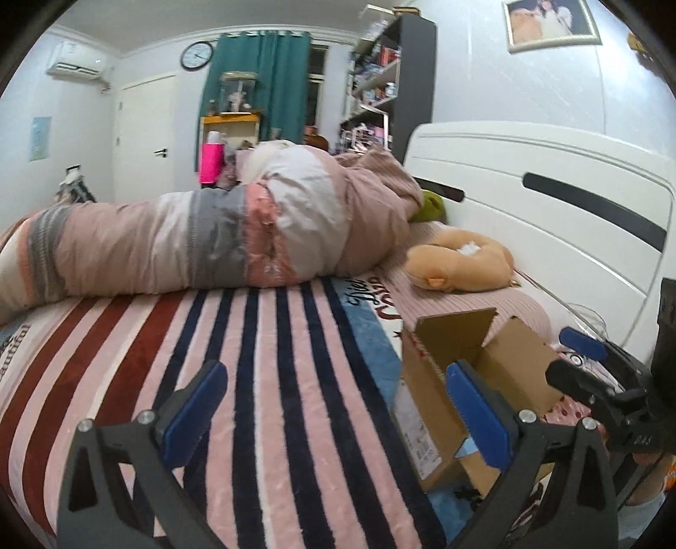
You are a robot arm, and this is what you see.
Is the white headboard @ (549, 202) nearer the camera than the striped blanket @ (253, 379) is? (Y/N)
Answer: N
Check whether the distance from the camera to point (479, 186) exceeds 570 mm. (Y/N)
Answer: Y
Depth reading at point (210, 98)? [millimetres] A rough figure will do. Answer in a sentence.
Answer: In this image, the depth of point (210, 98) is roughly 1959 mm.
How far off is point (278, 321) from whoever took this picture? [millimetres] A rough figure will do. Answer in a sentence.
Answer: From the lens, point (278, 321) is about 545 mm away.
